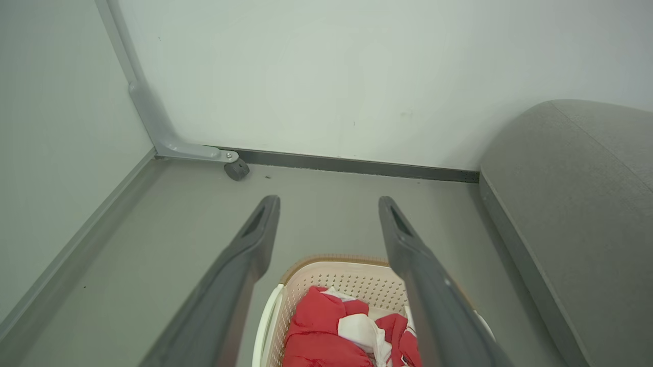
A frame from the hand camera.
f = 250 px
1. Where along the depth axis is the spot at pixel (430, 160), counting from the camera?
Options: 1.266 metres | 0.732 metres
0.732 metres
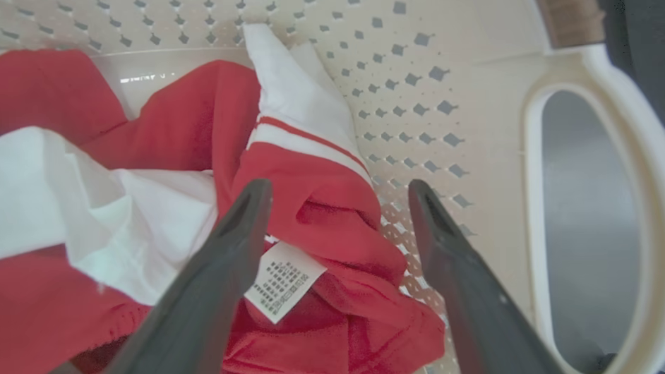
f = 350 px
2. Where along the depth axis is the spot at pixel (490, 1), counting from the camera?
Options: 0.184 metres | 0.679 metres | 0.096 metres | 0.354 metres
0.096 metres
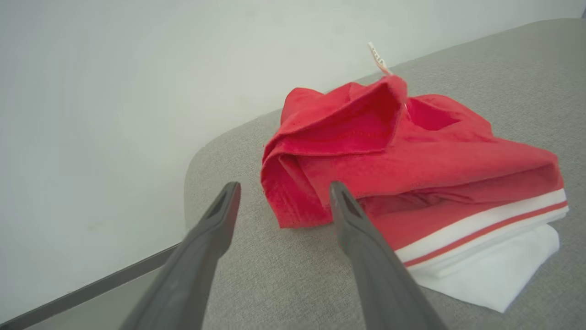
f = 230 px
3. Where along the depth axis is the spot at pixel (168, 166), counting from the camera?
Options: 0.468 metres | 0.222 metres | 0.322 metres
0.468 metres
